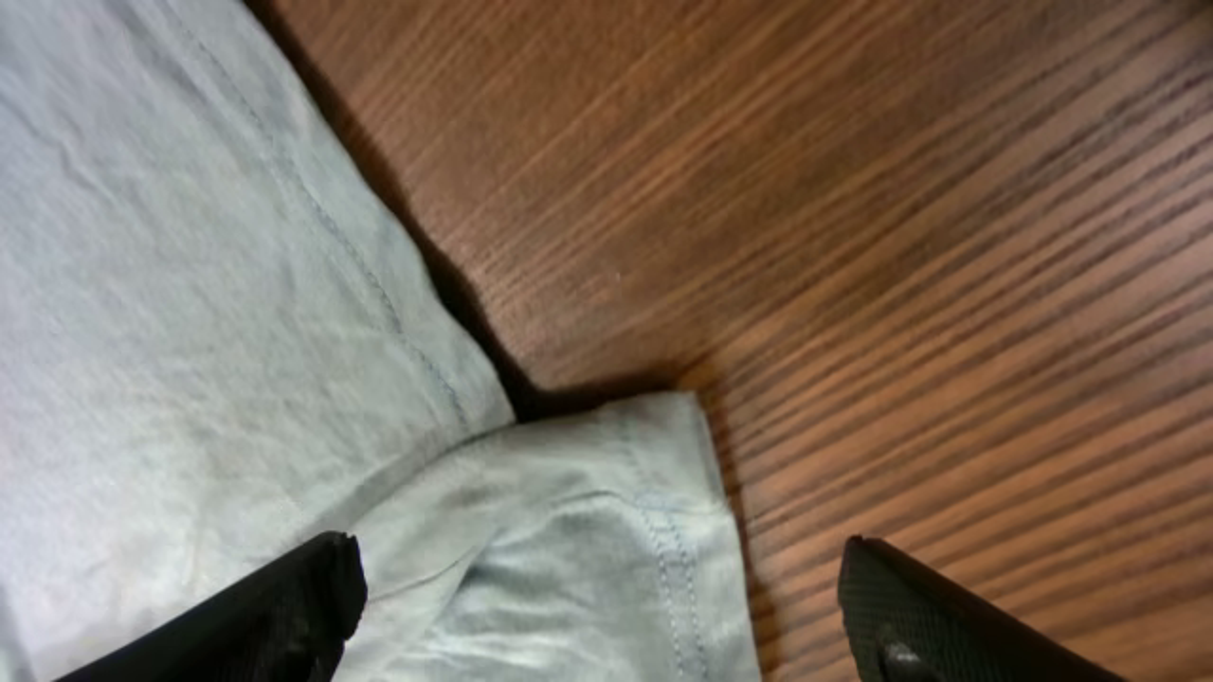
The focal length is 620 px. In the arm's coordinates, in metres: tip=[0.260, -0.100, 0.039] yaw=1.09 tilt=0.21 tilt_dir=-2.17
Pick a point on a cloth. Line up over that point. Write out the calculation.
Cloth: at (254, 404)
Where the gripper would land: (644, 414)
Gap right in the image ≈ -0.109 m
Gap up in the image ≈ -0.014 m
Image right, in the arm's axes = (cos(yaw), sin(yaw)) = (cos(1.09), sin(1.09)) = (0.462, 0.887)
Image up, in the arm's axes = (-sin(yaw), cos(yaw)) = (-0.887, 0.462)
Move = gap right × image right + gap up × image up = -0.109 × (0.462, 0.887) + (-0.014) × (-0.887, 0.462) = (-0.038, -0.103) m
New position = tip + move = (0.260, -0.100) + (-0.038, -0.103) = (0.222, -0.203) m
Distance to move = √((-0.038)² + (-0.103)²) = 0.110 m
Already lined up (within 0.02 m)? 0.110 ≥ 0.02, so no
